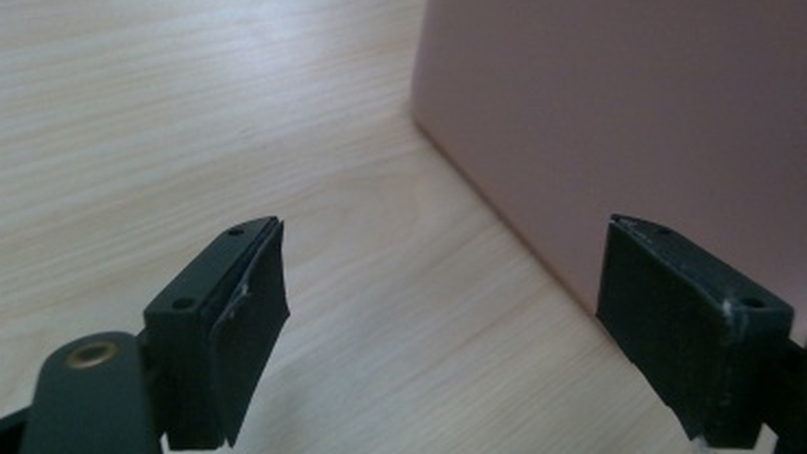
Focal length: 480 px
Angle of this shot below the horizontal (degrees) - 56°
